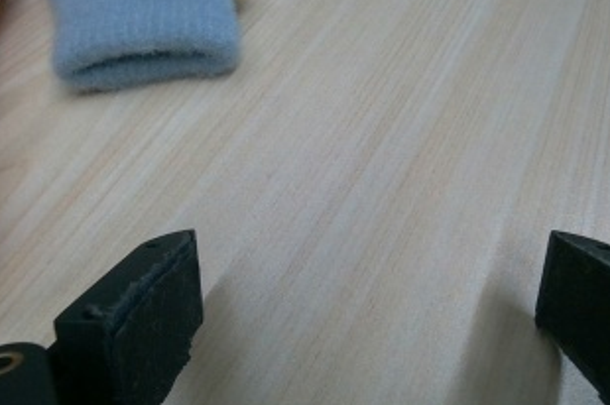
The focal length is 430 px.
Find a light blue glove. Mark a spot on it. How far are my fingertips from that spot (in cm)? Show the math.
Where the fingertips would meet: at (369, 256), depth ≈ 11.4 cm
Light blue glove: at (136, 38), depth ≈ 12.5 cm
Forward = object depth - fingertip depth = 12.5 - 11.4 = 1.1 cm
Right of the fingertips ≈ -6.7 cm
Down from the fingertips ≈ -6.3 cm
Straight-line distance = √(forward² + right² + down²) = √(1.1² + (-6.7)² + (-6.3)²) = 9.3 cm
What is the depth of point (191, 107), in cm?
13.5
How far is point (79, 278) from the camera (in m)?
0.108
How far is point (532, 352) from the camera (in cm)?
10.0
